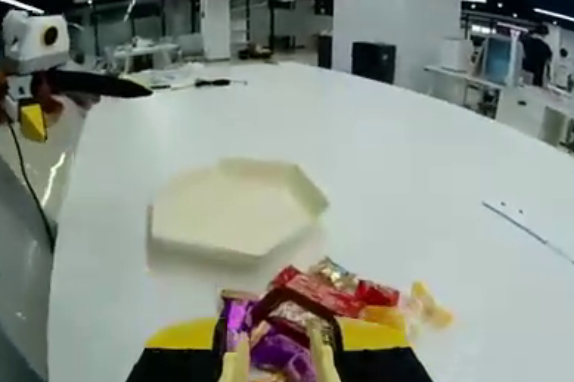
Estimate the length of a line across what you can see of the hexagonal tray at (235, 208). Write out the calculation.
Actual span ~ 20.7 cm
Edges: (154, 202), (320, 215)
Span in pixels = sqrt((320 - 154)**2 + (215 - 202)**2) = 167 px
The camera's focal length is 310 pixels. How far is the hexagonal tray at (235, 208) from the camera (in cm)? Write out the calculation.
Depth = focal length * actual span / span in pixels = 310 * 20.7 / 167 = 38.4 cm
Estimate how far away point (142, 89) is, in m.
0.34
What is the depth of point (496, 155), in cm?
59.5
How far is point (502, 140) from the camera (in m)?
0.69
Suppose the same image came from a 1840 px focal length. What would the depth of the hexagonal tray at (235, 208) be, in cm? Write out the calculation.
Depth = focal length * actual span / span in pixels = 1840 * 20.7 / 167 = 228.1 cm
